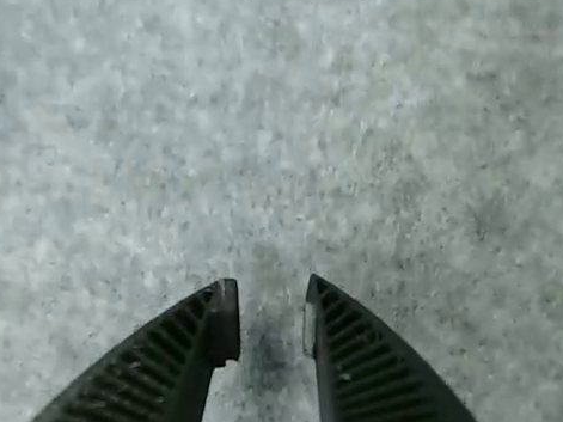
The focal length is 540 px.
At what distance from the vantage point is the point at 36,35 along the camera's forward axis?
147 mm

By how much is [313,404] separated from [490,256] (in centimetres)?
6.1

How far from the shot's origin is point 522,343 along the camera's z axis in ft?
0.480

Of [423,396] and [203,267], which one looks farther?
[203,267]

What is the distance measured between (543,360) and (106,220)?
0.397ft

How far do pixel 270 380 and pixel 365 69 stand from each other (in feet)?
0.287

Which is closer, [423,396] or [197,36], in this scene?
[423,396]

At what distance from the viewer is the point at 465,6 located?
0.506 feet

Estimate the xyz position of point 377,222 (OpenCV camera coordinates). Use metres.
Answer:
(0.026, 0.003, 0.147)

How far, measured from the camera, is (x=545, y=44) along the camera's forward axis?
154 millimetres

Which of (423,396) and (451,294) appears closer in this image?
(423,396)

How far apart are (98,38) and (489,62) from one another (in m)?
0.108

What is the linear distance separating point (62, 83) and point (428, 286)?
0.113 m

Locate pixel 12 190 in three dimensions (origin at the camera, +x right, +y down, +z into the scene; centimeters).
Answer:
(-7.2, -0.5, 14.2)

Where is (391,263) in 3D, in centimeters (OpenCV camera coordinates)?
(2.9, 1.4, 14.7)

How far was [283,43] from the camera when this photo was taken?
151mm

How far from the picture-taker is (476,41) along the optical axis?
153 millimetres

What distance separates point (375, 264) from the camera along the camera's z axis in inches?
5.76

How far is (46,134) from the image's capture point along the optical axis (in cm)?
14.4

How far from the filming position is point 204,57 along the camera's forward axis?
0.149m

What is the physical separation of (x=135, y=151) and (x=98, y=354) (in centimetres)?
5.5
